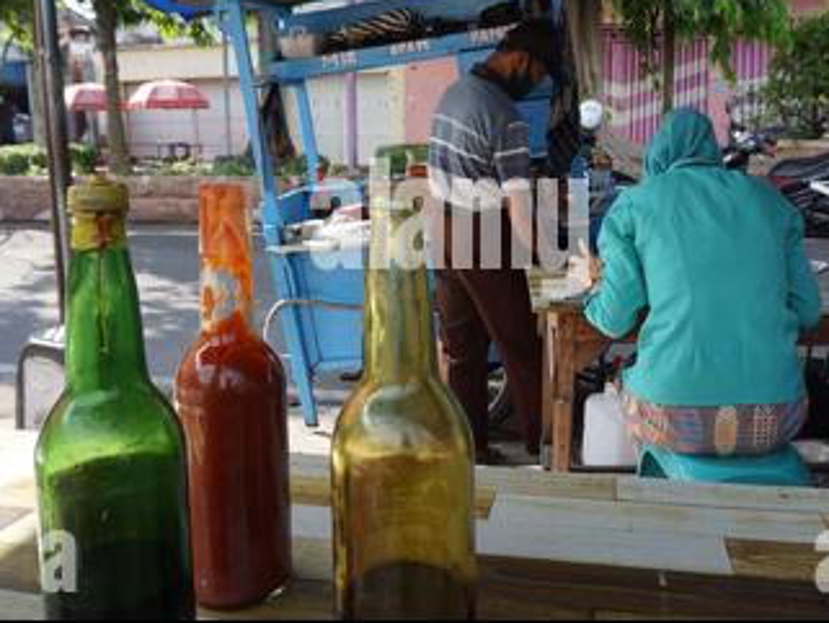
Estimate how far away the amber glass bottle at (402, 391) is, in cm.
79.5
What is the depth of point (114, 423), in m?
0.769
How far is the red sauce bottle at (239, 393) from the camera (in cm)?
84.9
